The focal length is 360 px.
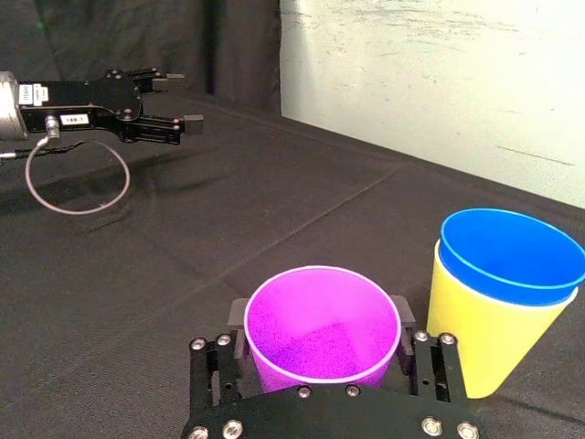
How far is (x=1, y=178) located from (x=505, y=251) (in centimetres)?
54.1

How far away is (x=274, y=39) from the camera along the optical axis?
80.1 cm

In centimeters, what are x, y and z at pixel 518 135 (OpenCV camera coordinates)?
(39.2, -15.7, 62.8)

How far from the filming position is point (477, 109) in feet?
2.168

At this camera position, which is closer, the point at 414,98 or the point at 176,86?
the point at 176,86

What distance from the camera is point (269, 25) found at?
790 mm

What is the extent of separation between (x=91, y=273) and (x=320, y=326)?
0.680 ft

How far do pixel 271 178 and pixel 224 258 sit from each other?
15.9 centimetres

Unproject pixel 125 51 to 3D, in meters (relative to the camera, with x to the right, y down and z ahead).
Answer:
(-0.343, -0.350, 0.719)

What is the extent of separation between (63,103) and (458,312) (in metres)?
0.345

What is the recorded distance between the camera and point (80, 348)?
0.231m

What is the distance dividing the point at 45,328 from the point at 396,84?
2.437 ft

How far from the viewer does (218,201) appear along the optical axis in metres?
0.393

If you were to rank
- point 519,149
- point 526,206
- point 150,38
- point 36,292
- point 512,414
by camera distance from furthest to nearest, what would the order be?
point 150,38 → point 519,149 → point 526,206 → point 36,292 → point 512,414

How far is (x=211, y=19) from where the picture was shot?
789 mm

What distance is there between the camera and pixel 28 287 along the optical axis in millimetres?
278

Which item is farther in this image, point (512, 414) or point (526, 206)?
point (526, 206)

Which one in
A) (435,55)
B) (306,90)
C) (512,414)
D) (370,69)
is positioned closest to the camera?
(512,414)

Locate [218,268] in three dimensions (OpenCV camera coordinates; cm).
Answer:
(-6.4, 3.6, 29.8)

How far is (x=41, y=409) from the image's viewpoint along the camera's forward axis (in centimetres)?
19.7

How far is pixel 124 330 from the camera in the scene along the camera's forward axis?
24.3 cm

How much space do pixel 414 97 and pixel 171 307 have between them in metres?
0.671

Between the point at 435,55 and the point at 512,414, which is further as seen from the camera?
the point at 435,55
